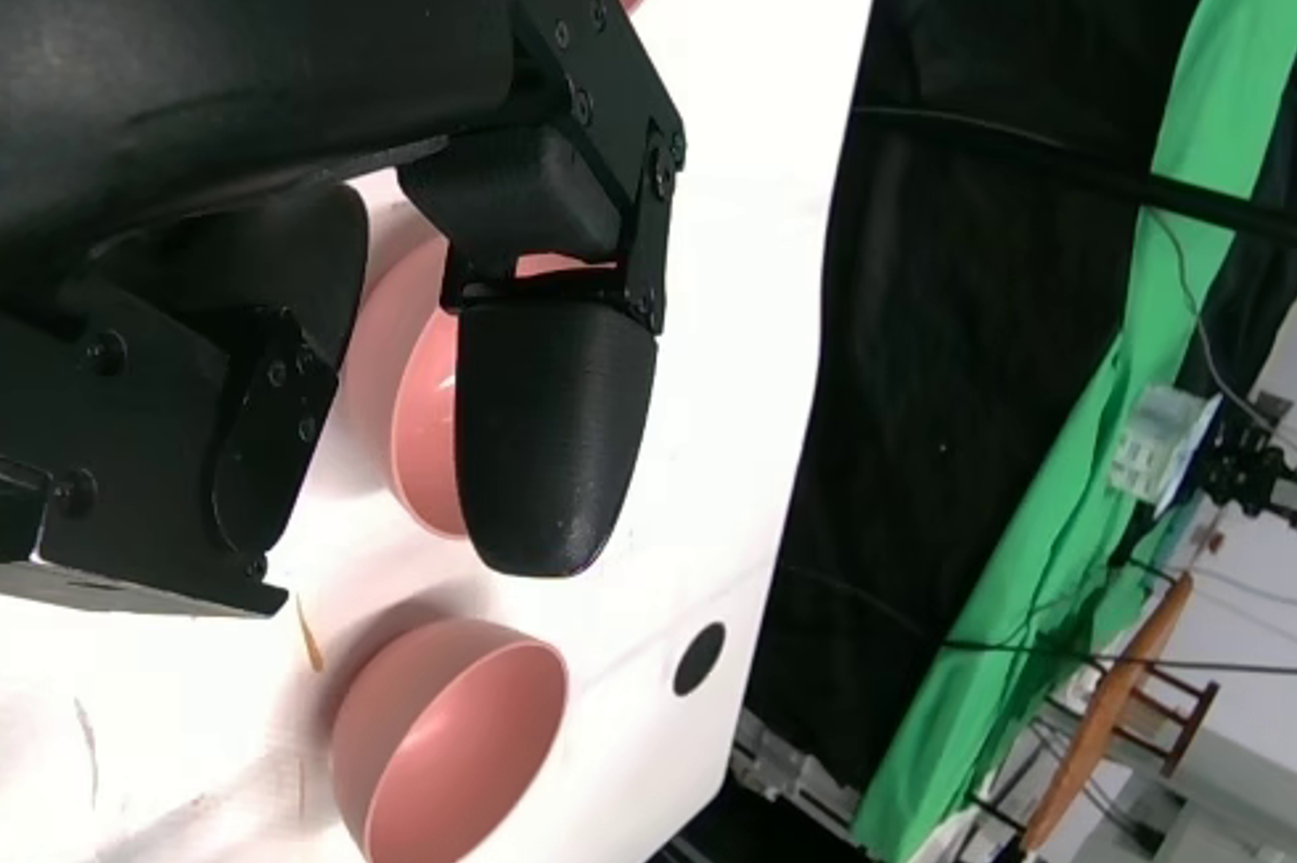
Measured from the camera, the bowl at (422, 708) is 16.1 inches away.
From the image, the width of the bowl at (422, 708) is estimated at 4.5 inches.
The green cloth at (1038, 594) has a depth from the camera of 38.5 inches.
